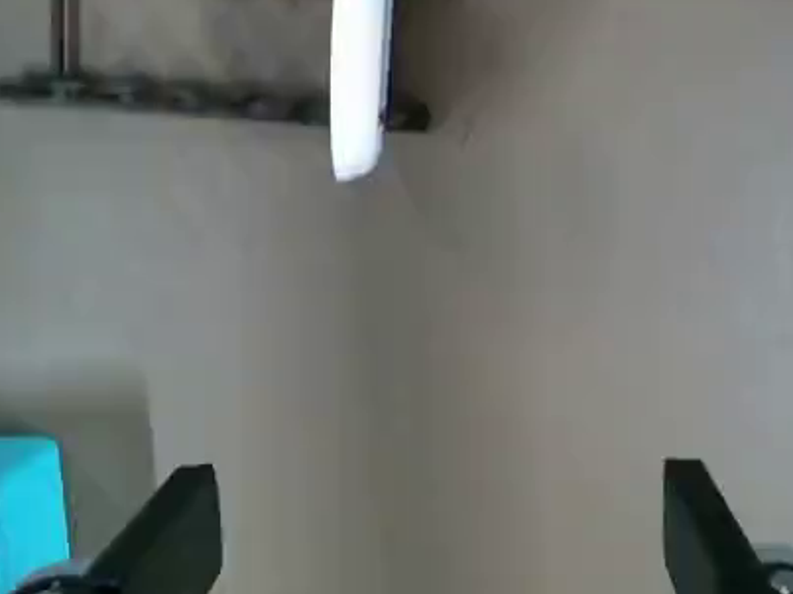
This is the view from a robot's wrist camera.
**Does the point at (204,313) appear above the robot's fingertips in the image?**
Yes

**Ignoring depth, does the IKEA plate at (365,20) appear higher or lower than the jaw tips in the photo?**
Higher

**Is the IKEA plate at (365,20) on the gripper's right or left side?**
Left

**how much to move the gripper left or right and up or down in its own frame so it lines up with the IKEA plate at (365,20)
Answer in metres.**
0.054 metres to the left; 0.117 metres up

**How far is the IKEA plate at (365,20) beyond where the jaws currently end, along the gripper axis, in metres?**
0.233 metres

